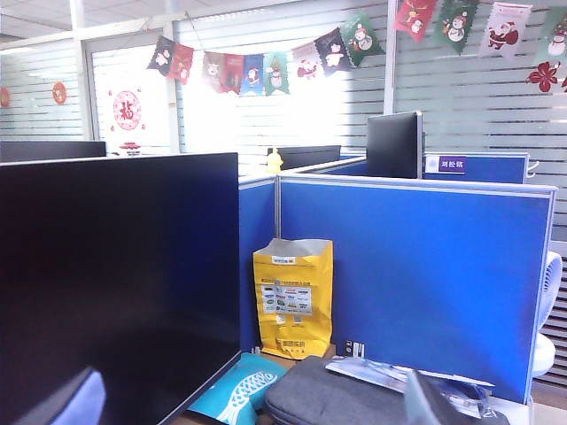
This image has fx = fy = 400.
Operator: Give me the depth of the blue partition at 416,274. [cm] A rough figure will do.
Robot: 89 cm
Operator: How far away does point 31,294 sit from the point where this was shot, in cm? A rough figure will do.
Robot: 37 cm
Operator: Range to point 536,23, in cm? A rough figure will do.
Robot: 192 cm
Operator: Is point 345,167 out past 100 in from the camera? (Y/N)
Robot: N
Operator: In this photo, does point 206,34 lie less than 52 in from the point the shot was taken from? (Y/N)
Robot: N
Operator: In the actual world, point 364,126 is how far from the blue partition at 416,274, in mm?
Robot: 1561 mm
